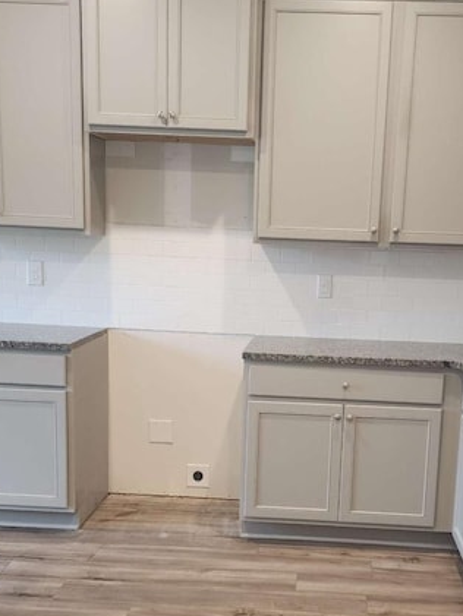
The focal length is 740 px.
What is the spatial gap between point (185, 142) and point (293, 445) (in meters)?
1.63

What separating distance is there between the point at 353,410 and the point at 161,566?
3.61 feet

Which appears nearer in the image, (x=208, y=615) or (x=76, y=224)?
(x=208, y=615)

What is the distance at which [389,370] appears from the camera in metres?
3.32

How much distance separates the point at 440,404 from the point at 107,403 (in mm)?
1781

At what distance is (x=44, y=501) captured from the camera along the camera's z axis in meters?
3.52

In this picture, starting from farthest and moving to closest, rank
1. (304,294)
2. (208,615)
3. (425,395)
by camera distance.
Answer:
(304,294) → (425,395) → (208,615)

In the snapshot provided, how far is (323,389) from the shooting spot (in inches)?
132

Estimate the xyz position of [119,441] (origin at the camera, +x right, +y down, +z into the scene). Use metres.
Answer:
(-0.61, 0.74, 4.08)

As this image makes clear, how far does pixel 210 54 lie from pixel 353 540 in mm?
2328

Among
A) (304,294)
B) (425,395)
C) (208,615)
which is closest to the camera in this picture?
(208,615)

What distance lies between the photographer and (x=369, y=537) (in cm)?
345

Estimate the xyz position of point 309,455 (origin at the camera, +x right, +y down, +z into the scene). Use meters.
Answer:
(0.36, 0.69, 3.39)

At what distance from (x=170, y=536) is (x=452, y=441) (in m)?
1.41

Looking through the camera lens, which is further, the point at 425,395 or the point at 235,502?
the point at 235,502

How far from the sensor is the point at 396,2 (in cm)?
343

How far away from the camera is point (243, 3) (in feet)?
11.2

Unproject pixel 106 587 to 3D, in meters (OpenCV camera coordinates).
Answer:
(-0.51, 1.14, 2.97)

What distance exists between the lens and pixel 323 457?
133 inches

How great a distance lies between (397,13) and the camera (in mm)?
3432

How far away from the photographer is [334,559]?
3.29 metres

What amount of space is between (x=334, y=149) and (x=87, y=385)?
1.63m

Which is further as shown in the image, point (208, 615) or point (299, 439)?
point (299, 439)
